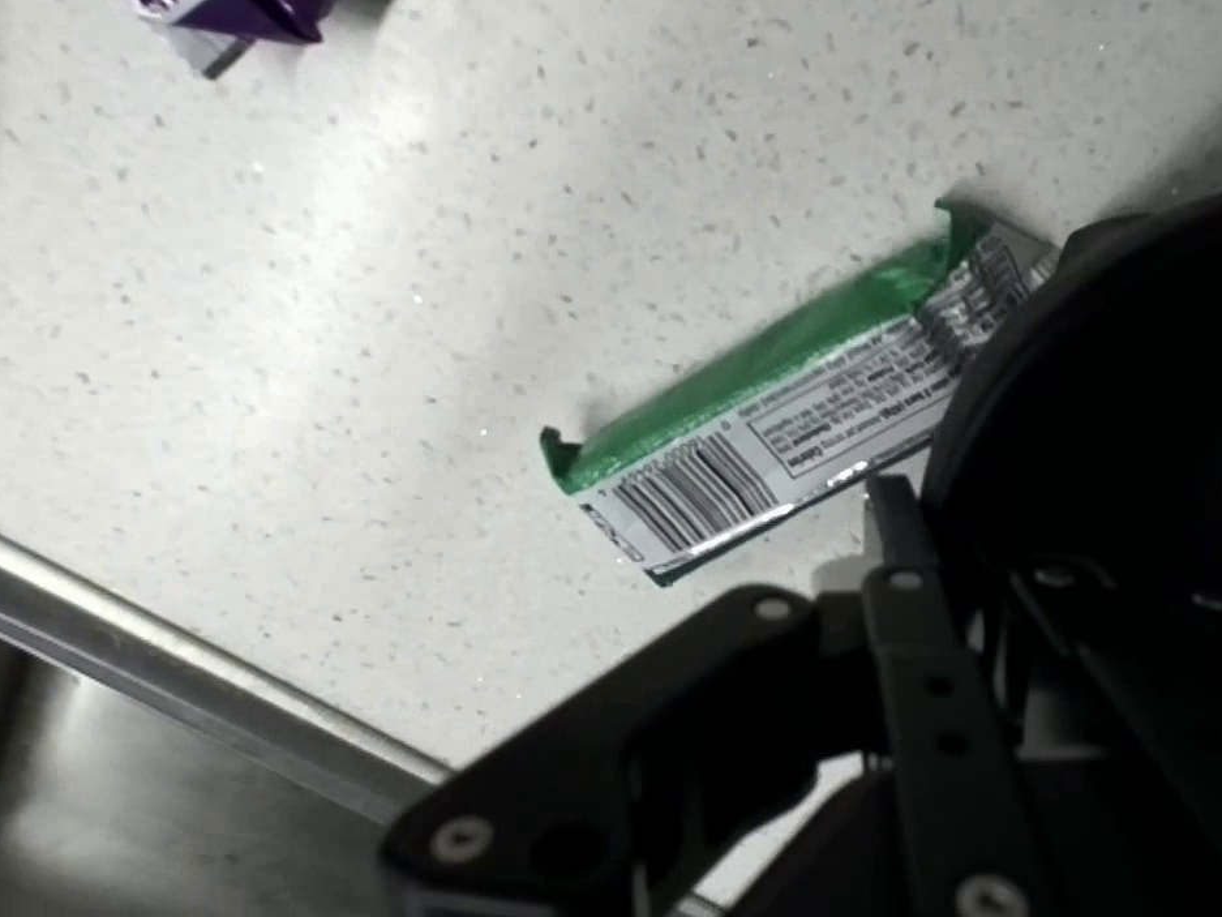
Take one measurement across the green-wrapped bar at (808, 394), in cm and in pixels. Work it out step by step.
Real size ≈ 12.6 cm
Opposite edges: (591, 520), (1057, 251)
Size in pixels = √((1057 - 591)² + (520 - 251)²) = 538 px
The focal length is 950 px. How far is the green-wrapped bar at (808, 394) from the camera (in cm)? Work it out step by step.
Distance = focal length × real size / size in pixels = 950 × 12.6 / 538 = 22.2 cm
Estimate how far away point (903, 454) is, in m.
0.214
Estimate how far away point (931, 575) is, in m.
0.127
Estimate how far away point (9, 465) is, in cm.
27.9
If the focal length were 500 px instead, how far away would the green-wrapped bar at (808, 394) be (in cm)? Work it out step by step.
Distance = focal length × real size / size in pixels = 500 × 12.6 / 538 = 11.7 cm
